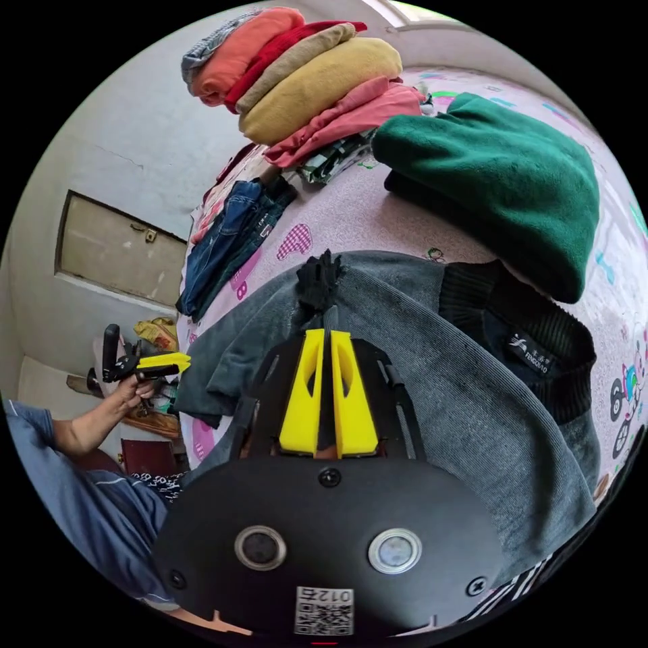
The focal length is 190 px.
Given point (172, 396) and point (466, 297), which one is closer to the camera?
point (466, 297)

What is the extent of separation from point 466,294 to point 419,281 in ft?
0.180

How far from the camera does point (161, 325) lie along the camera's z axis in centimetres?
180.7

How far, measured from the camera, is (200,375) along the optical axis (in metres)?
0.385

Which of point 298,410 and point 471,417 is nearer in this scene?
point 298,410

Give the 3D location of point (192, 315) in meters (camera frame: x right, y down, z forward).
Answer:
(-0.407, -0.042, 0.507)

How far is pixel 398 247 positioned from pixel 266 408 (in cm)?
25.0

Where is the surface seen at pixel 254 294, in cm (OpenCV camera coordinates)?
(-12.9, -6.5, 34.3)

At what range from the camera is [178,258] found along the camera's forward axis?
1.587 metres

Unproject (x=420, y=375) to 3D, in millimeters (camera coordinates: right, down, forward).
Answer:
(98, 47, 171)

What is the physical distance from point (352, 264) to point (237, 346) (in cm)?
21.4

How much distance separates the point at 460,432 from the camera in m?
0.132

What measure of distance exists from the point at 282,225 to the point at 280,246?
0.073 metres

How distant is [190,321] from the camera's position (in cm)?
58.9

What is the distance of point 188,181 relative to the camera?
1.055 m

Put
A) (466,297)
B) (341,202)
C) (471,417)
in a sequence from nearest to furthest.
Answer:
(471,417) → (466,297) → (341,202)

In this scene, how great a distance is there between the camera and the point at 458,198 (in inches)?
5.79

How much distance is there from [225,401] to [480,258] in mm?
431

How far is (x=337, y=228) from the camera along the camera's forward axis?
300 mm

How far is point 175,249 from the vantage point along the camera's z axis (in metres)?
1.494

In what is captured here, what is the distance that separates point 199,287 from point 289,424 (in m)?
0.526

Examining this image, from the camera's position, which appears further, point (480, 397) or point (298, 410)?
point (480, 397)

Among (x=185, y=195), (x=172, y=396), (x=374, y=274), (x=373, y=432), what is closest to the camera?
(x=373, y=432)
